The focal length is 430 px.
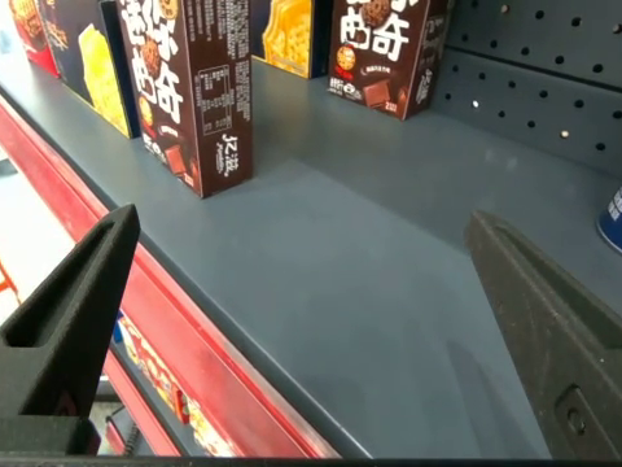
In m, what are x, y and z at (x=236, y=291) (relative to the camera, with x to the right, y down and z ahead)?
(-0.040, 0.031, 0.226)

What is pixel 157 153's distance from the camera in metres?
0.31

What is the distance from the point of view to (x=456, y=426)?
0.591 feet

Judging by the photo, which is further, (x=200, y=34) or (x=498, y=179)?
(x=498, y=179)

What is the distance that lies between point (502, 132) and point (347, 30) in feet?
0.53

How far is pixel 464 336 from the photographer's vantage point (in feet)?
0.70

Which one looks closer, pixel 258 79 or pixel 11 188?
pixel 258 79

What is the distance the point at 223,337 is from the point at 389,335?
0.08m

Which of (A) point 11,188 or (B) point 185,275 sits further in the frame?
(A) point 11,188

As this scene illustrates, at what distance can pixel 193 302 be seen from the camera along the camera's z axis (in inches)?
8.60

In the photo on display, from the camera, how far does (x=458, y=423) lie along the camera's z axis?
181mm

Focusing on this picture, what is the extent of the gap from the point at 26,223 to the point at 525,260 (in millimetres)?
1569

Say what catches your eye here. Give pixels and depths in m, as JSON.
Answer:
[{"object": "shelf", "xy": [366, 274], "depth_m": 0.241}, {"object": "brown box", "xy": [179, 90], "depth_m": 0.240}]

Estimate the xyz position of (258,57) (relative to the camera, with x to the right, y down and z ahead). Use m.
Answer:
(-0.062, -0.205, 0.490)

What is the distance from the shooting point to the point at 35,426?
5.7 cm

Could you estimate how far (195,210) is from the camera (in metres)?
0.27

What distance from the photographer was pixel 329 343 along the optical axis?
206mm

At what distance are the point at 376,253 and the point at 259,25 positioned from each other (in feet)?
1.09
